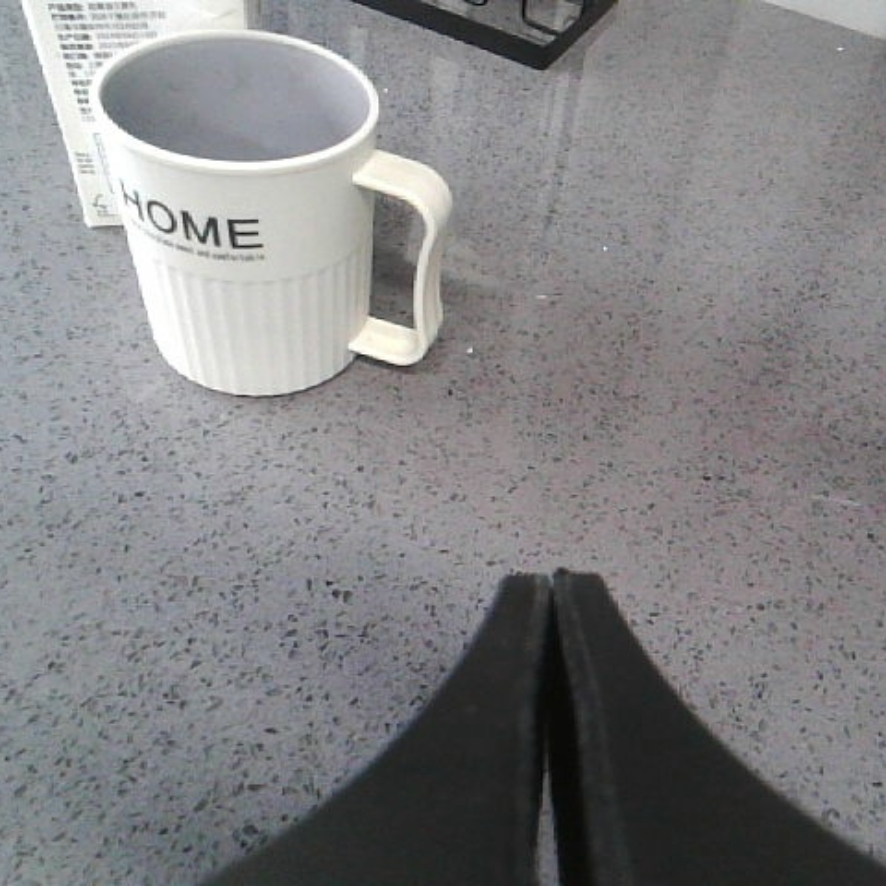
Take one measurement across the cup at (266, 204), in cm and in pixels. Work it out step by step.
True size ≈ 9.3 cm
Opposite edges: (128, 237), (426, 168)
Size in pixels = √((426 − 128)² + (237 − 168)²) = 306 px
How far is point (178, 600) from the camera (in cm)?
26.2
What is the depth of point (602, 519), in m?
0.30
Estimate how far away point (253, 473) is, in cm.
29.6
